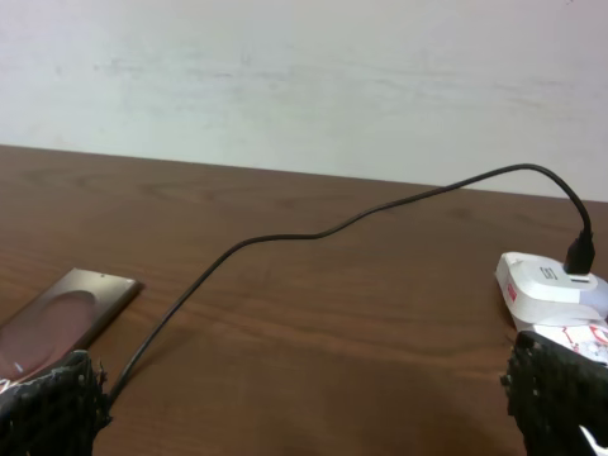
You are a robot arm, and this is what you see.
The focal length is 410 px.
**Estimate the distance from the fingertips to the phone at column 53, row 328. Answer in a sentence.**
The phone at column 53, row 328 is 0.314 meters away.

